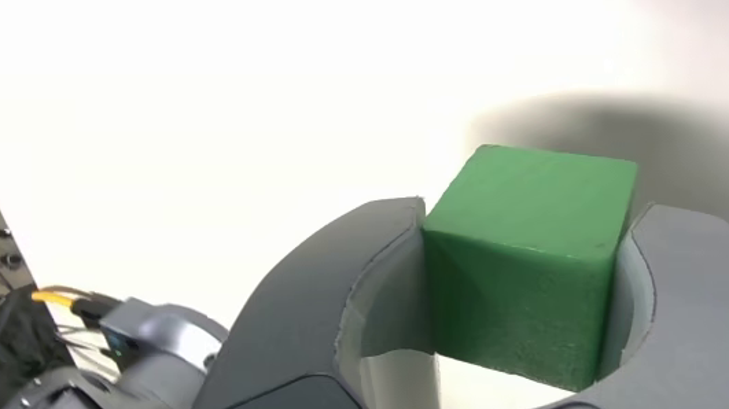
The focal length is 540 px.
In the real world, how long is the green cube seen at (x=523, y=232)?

about 5.2 centimeters

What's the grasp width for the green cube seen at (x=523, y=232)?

about 3.7 centimeters

